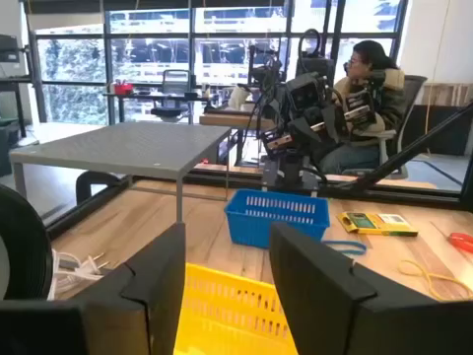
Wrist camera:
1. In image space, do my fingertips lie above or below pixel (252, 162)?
The fingertips appear below pixel (252, 162) in the camera image.
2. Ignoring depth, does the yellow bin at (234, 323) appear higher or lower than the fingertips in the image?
The yellow bin at (234, 323) is lower in the image.
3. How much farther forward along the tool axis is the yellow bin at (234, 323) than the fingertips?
0.163 m or so.
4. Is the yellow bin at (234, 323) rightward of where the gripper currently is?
yep
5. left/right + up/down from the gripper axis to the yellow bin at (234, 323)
Move the gripper 0.022 m right and 0.197 m down.
